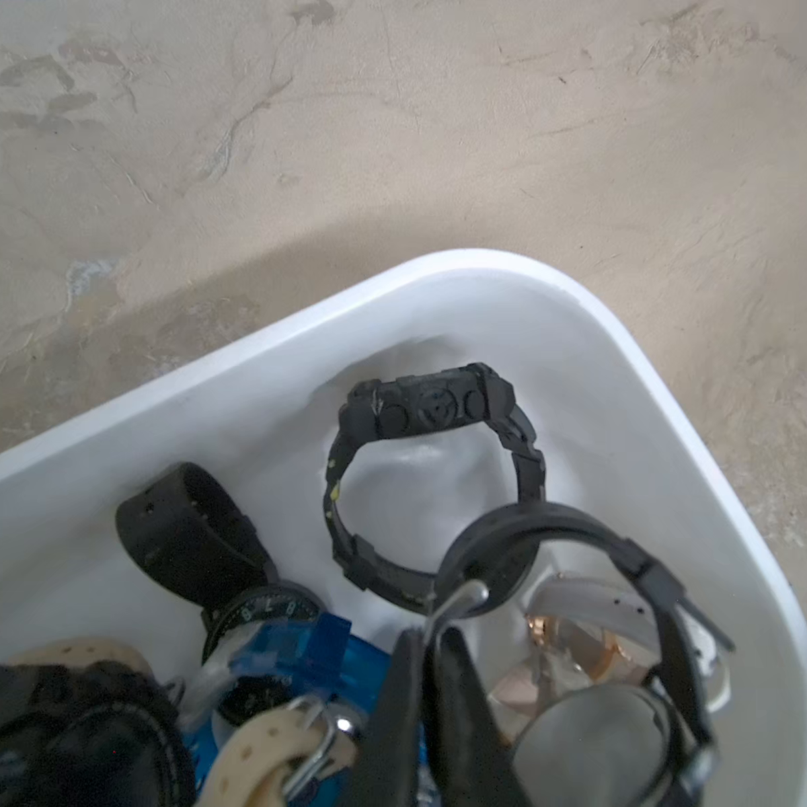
What forward advance puts the fingertips level with the box located at (507, 262)?
(A) 2.3 centimetres
(B) 4.8 centimetres
(C) 6.8 centimetres
(D) 3.3 centimetres
-> C
In the wrist camera, up or down from the end effector centerline, how far is the box located at (507, 262)?
(A) 6.1 centimetres up
(B) 6.1 centimetres down
-> A
The box located at (507, 262), left of the hand or right of it?
(A) left
(B) right
-> B
